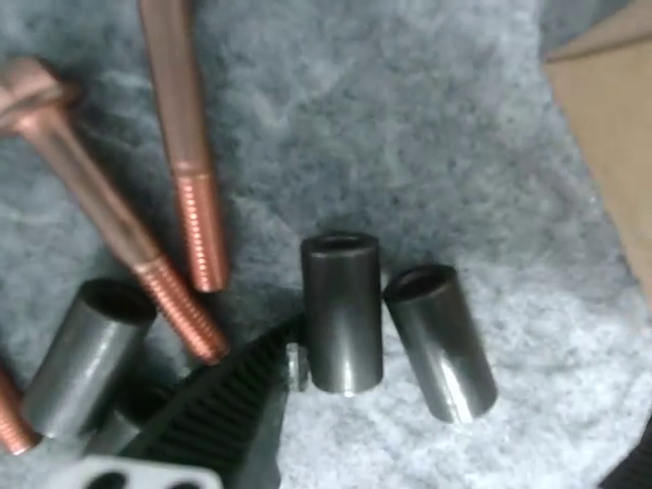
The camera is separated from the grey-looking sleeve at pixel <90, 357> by 0.093 m.
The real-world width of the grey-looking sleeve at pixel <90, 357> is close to 0.016 m.
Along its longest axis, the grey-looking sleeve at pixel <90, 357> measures 0.036 m.
